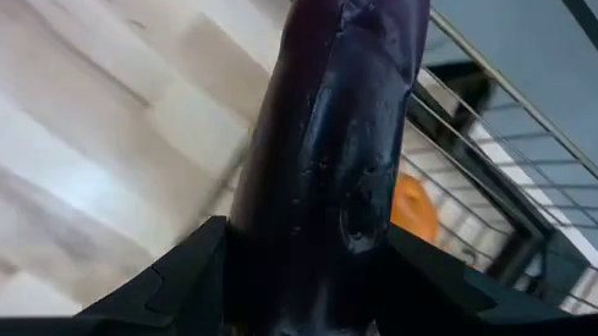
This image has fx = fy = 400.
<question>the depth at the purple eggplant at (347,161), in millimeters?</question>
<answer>Somewhere near 80 millimeters.</answer>
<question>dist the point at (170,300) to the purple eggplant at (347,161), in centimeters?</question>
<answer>They're about 4.2 centimeters apart.</answer>
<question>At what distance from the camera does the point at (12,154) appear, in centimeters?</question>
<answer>I'd estimate 25.1 centimeters.</answer>
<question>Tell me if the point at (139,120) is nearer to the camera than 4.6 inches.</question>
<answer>Nope.</answer>
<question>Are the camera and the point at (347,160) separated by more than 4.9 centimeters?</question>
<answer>Yep.</answer>
